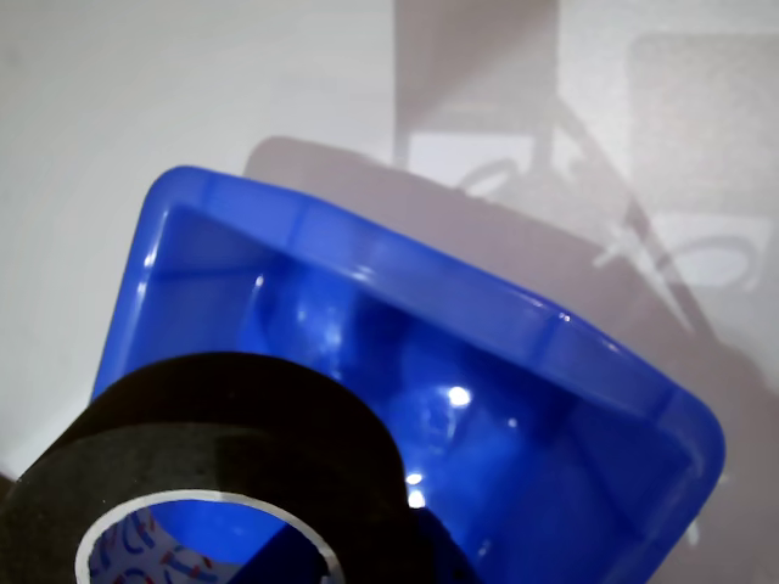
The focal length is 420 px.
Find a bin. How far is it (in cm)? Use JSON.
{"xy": [487, 315], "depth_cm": 7.8}
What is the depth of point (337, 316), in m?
0.142
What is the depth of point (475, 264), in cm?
13.0
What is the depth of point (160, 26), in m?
0.139
